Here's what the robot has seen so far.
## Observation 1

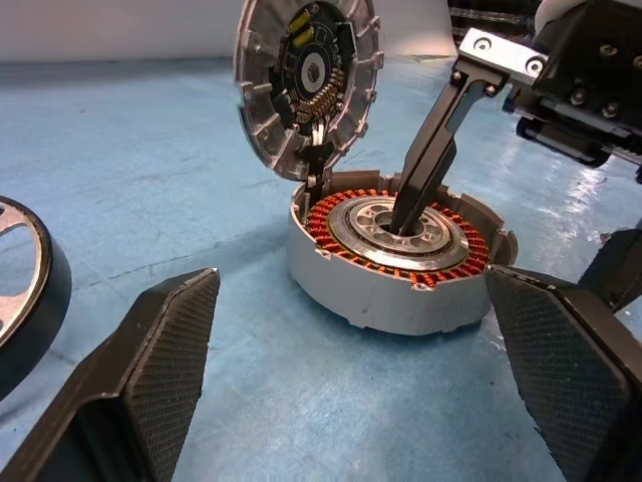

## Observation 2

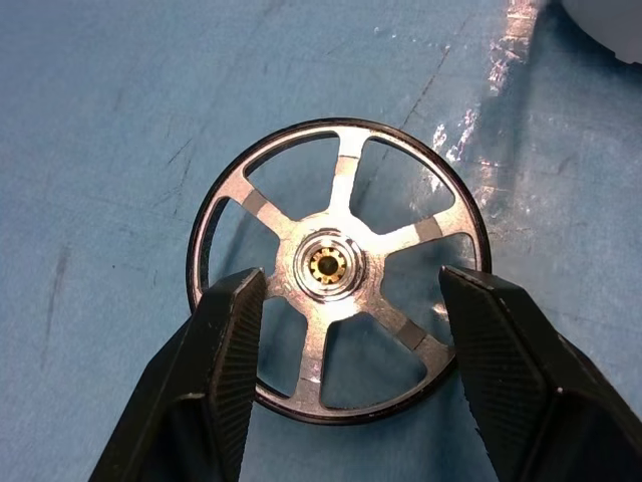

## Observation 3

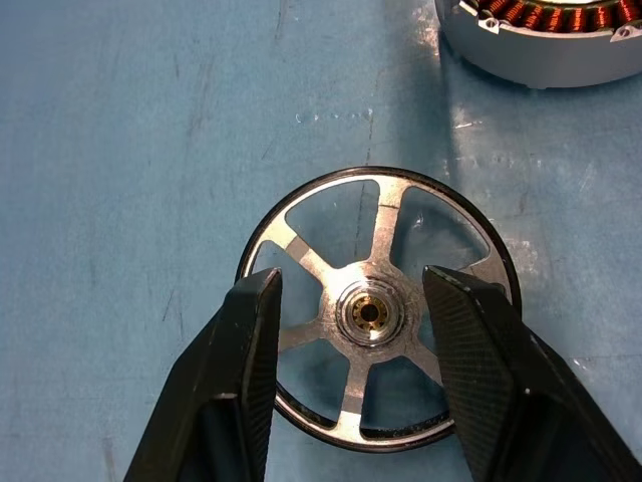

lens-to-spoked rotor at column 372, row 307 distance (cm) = 12.5
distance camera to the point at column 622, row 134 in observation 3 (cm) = 12.6
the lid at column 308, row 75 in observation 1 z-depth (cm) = 16.2
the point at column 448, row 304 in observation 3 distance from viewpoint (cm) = 9.7
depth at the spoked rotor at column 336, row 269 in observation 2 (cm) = 10.9
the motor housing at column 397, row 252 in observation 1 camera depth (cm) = 15.2
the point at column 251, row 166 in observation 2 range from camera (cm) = 11.7
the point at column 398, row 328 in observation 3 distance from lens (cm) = 12.1
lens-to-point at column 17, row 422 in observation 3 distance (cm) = 18.7
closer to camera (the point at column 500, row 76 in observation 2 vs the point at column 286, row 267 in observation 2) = point at column 286, row 267 in observation 2
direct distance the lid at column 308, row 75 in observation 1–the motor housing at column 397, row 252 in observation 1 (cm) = 8.1
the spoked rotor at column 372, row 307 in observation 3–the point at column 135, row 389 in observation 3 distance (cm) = 11.4
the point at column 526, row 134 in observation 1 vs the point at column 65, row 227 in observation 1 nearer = point at column 526, row 134 in observation 1
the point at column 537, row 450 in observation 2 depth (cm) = 6.3
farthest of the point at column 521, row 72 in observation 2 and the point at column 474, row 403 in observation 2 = point at column 521, row 72 in observation 2
